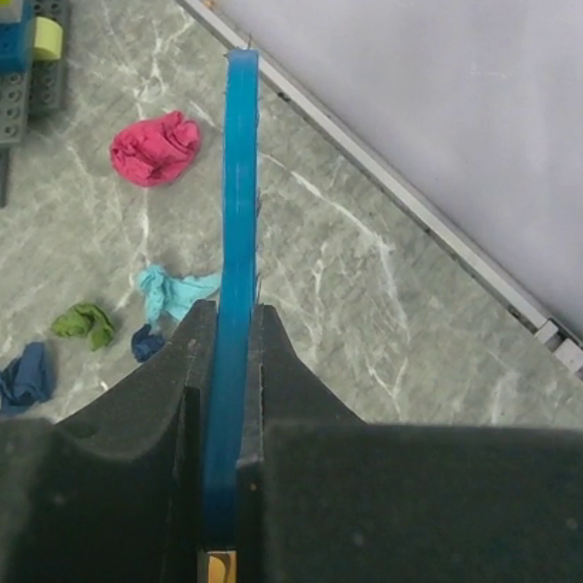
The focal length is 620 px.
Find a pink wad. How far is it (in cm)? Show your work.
Location: (152, 146)
Edge pixels: (112, 164), (202, 137)
Apparent size = √((202 − 112)² + (164 − 137)²) = 94 px
Actual size ≈ 7.5 cm
Distance = focal length × actual size ÷ apparent size = 620 × 7.5 ÷ 94 = 49.5 cm
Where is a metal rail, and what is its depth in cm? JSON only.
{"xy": [434, 220], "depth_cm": 49.0}
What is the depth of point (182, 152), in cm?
48.5
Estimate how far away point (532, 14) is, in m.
0.303
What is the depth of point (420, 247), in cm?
48.0
